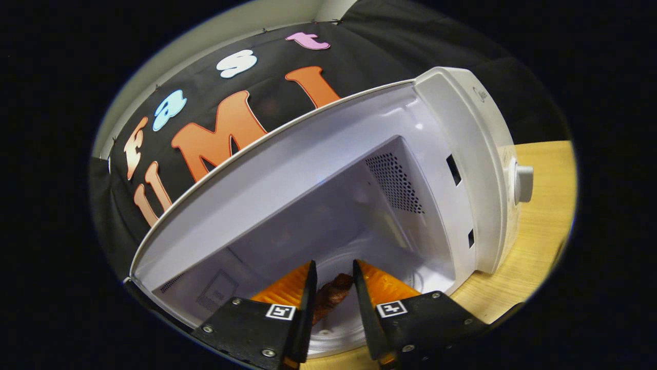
Given 100 centimeters, is point (236, 81) nearer the camera than that? yes
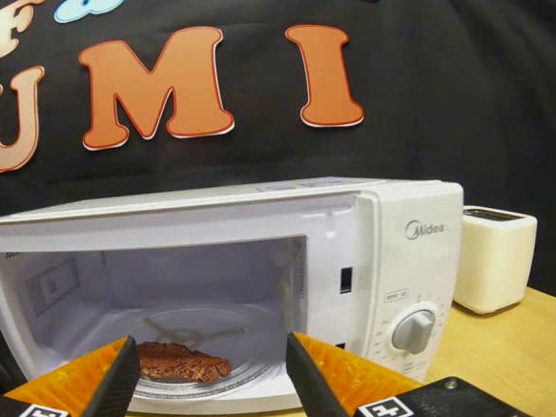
Given 10 centimeters, is point (419, 276) nearer the camera than that? no
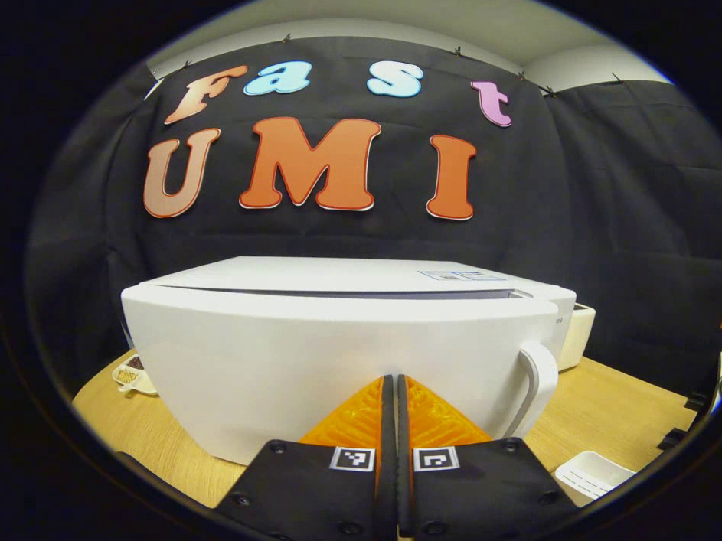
Given 5 centimeters, is the microwave oven at (330, 354) nearer the camera than that? no
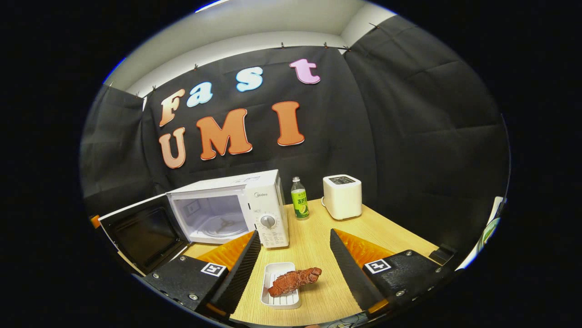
Given 70 centimeters, is point (326, 249) nearer the camera than that? yes
